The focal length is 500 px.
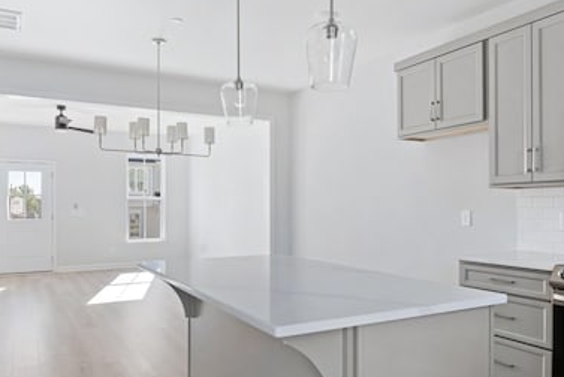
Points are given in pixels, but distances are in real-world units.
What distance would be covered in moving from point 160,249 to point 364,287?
8643 millimetres

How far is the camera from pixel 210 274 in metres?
2.23

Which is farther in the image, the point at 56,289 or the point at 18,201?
the point at 18,201

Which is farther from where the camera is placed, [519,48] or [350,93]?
[350,93]

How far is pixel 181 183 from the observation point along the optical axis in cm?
1027

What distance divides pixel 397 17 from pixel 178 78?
2694mm

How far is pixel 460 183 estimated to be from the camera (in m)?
3.99

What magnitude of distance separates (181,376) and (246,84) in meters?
2.10

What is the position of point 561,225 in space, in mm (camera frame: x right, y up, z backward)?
(1809, -239, -3241)

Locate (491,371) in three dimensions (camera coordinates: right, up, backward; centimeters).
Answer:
(76, -66, -179)

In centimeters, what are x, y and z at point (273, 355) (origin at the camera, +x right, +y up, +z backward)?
(-4, -66, -197)

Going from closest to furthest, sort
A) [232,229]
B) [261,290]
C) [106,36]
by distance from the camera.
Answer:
[261,290] → [106,36] → [232,229]

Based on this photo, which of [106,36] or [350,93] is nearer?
[106,36]

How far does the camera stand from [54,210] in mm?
9097

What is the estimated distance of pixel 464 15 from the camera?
3.89 meters

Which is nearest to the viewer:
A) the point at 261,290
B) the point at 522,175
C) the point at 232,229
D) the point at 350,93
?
the point at 261,290

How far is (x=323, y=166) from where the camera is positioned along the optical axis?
573 cm

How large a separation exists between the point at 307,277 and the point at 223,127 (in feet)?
22.0

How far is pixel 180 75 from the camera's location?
18.4 ft

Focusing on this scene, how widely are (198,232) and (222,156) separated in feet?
6.07

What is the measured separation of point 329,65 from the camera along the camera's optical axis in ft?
6.82

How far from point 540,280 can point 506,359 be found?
0.54 m

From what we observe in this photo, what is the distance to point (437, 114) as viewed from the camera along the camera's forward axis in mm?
3740
